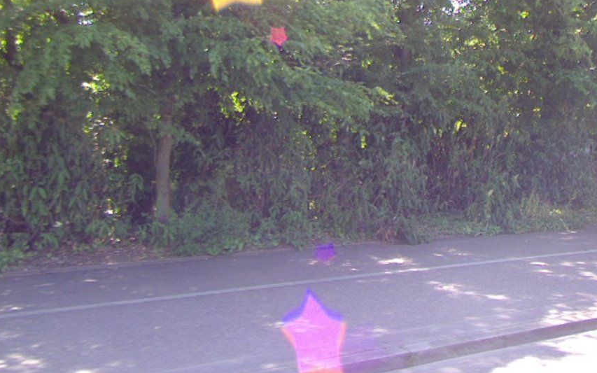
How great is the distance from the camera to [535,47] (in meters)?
14.3

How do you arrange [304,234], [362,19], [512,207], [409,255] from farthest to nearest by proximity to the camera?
[512,207] > [304,234] > [409,255] > [362,19]

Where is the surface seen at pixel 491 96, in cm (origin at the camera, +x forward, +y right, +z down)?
(1482, 419, -188)

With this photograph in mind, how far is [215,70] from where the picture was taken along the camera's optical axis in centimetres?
925

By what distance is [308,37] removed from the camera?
924cm

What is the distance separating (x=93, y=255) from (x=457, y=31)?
8.67 meters

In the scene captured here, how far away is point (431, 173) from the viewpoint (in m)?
14.1

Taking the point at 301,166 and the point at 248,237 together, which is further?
the point at 301,166

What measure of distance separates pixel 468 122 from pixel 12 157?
29.7ft

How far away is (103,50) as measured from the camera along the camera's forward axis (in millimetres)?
8118

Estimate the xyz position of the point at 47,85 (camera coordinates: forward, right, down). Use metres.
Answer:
(7.49, -2.75, -1.06)

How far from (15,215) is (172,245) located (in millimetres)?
2045

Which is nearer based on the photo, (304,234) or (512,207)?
(304,234)

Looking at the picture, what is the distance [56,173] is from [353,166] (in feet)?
17.4

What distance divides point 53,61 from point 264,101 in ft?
8.11

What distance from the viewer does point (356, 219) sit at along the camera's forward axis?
11.0 metres

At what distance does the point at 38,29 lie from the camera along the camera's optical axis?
781 centimetres

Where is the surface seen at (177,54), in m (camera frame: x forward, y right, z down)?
(8.85, -1.58, -1.64)

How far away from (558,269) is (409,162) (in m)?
4.12

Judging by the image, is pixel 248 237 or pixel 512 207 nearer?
pixel 248 237

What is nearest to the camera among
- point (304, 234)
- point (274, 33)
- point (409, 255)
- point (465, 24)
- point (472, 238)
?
point (274, 33)

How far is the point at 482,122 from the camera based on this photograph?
13.8m

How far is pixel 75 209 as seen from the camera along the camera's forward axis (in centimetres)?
917
